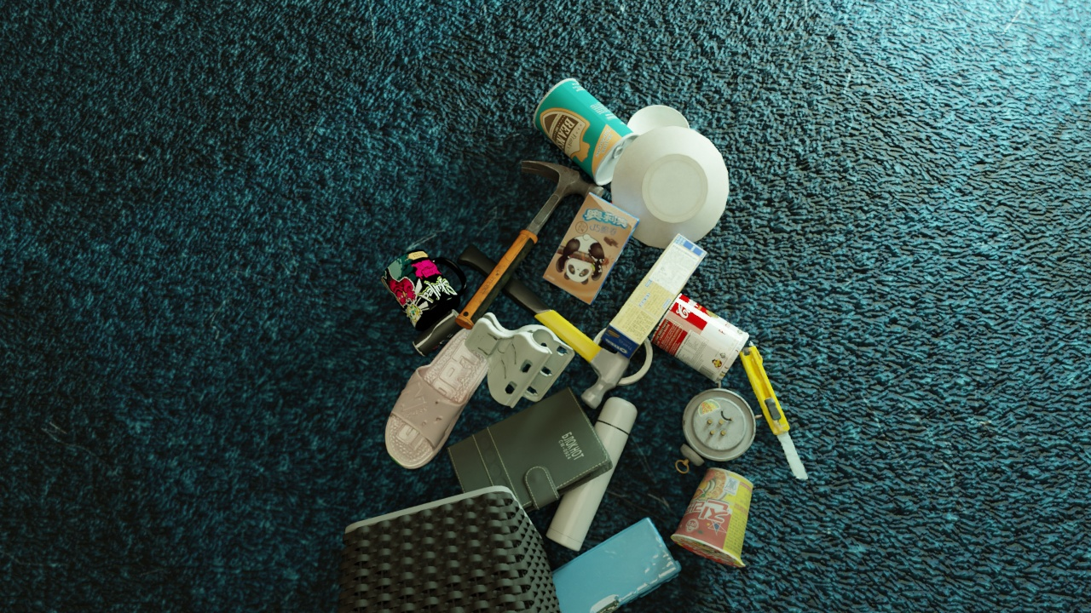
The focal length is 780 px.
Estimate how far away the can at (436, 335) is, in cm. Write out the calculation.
Opposite edges: (414, 348), (458, 314)
Real size parallel to the image plane ≈ 8.5 cm
Size in the image = √((458 − 414)² + (348 − 314)²) = 56 px
Distance from the camera = focal length × real size / size in the image = 780 × 8.5 / 56 = 118.4 cm
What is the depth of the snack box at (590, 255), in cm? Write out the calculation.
Opposite edges: (614, 205), (566, 291)
Real size parallel to the image plane ≈ 15.1 cm
Size in the image = √((614 − 566)² + (291 − 205)²) = 98 px
Distance from the camera = focal length × real size / size in the image = 780 × 15.1 / 98 = 120.2 cm
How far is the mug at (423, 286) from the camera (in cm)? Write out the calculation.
Opposite edges: (406, 253), (448, 313)
Real size parallel to the image plane ≈ 11.5 cm
Size in the image = √((448 − 406)² + (313 − 253)²) = 73 px
Distance from the camera = focal length × real size / size in the image = 780 × 11.5 / 73 = 122.9 cm
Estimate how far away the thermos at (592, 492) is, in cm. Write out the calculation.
Opposite edges: (624, 399), (561, 545)
Real size parallel to the image plane ≈ 23.1 cm
Size in the image = √((624 − 561)² + (545 − 399)²) = 159 px
Distance from the camera = focal length × real size / size in the image = 780 × 23.1 / 159 = 113.3 cm
